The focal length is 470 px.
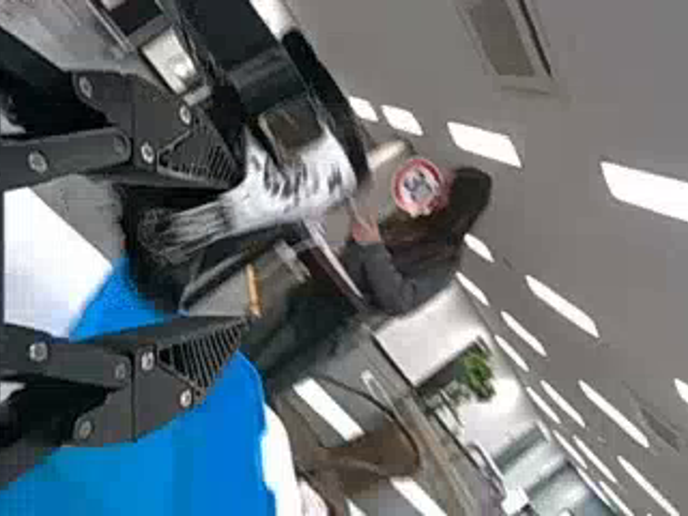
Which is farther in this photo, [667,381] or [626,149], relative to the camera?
[667,381]

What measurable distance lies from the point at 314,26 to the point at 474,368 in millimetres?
6540

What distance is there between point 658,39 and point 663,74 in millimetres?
172

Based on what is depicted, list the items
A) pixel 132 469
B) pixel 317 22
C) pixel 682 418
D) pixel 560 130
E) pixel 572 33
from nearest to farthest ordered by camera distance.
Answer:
pixel 132 469 < pixel 572 33 < pixel 560 130 < pixel 682 418 < pixel 317 22

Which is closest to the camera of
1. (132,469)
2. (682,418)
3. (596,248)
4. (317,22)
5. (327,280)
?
(132,469)

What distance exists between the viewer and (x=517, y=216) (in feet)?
16.15

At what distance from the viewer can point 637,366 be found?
4.61 metres

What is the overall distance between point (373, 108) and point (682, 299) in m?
5.46

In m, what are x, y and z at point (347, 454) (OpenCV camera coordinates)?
(0.018, 0.817, 1.944)

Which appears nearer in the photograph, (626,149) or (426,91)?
(626,149)

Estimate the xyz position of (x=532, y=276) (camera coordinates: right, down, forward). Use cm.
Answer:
(233.8, 22.8, 558.1)

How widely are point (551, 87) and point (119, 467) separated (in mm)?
3144

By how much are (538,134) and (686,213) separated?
1.28 m

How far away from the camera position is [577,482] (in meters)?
8.65

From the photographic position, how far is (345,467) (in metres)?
1.75

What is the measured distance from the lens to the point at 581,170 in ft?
10.59

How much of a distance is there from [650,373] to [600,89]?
3.31m

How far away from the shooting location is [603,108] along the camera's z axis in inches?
101.92

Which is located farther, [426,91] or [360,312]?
[426,91]

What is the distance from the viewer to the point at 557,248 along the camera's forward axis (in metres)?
4.49

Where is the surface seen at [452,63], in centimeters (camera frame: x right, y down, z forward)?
(96.2, -172.3, 402.9)

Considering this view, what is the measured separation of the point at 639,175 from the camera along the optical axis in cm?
265.9

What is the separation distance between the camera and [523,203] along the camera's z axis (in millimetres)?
4569
